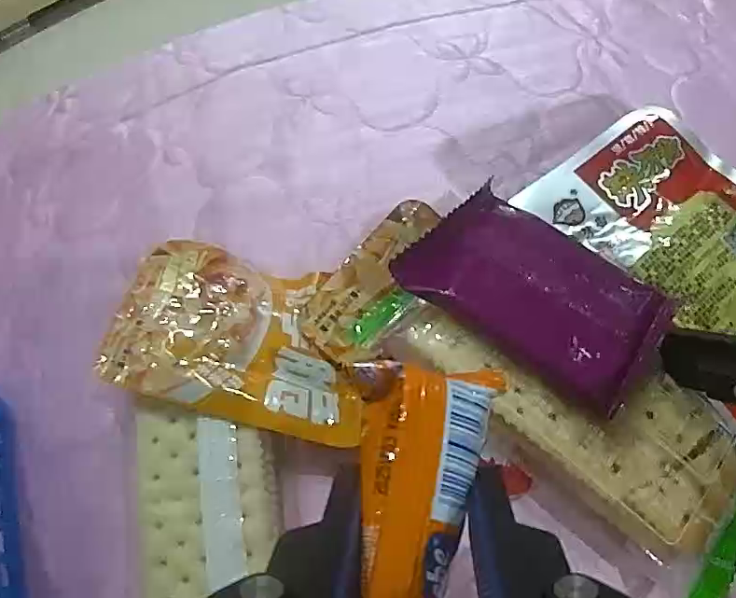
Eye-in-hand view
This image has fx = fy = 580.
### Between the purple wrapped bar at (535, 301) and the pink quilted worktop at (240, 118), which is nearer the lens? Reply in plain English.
Looks like the purple wrapped bar.

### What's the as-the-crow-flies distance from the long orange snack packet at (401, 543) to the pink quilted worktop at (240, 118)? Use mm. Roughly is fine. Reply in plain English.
Around 208 millimeters.

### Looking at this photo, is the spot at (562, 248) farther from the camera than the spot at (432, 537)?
yes

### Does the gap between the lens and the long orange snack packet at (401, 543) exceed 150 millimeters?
no

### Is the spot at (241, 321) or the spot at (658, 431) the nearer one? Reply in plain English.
The closer one is the spot at (658, 431).

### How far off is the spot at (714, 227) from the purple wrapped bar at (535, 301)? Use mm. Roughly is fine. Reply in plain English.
I get 90 millimeters.

